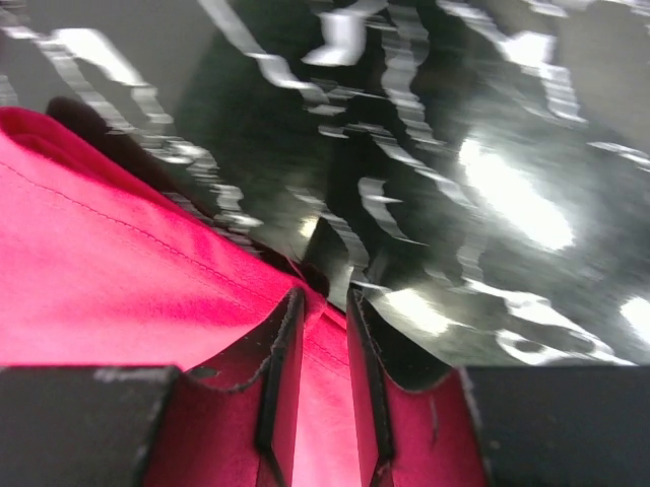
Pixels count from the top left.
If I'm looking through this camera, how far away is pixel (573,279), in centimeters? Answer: 13.2 cm
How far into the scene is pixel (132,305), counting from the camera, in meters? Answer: 0.179 m
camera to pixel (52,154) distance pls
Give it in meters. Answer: 0.141 m
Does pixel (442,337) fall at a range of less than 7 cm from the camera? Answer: no
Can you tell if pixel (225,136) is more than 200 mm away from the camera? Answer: no
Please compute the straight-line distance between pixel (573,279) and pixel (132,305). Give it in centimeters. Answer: 17.8 cm
